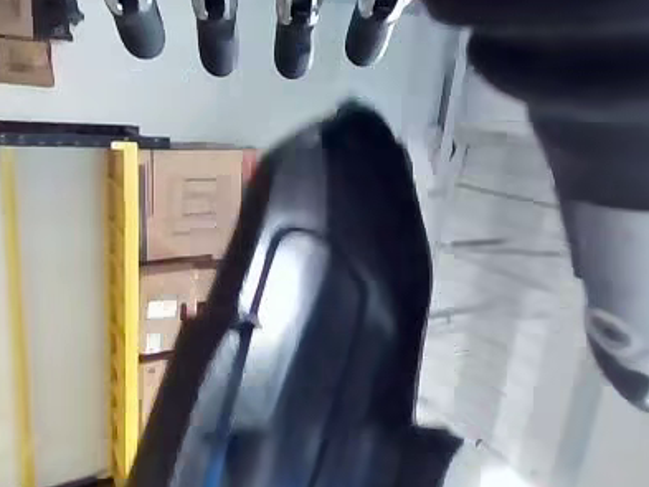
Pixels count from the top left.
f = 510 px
i need the depth for the surface at (x=618, y=5)
1: 21cm
2: 14cm
3: 30cm
4: 10cm
Answer: 4
The surface at (x=225, y=329) closer than the surface at (x=625, y=86)?
1: Yes
2: No
Answer: 2
Estimate the distance from the camera to the surface at (x=638, y=71).
1: 13cm
2: 6cm
3: 9cm
4: 4cm
Answer: 1
